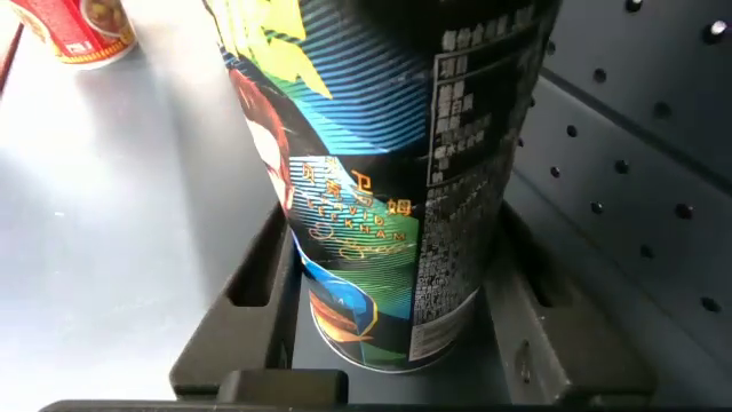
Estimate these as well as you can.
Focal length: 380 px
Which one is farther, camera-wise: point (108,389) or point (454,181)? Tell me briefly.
I'd go with point (108,389).
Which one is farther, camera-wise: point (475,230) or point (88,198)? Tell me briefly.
I'd go with point (88,198).
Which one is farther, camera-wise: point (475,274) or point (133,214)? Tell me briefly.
I'd go with point (133,214).
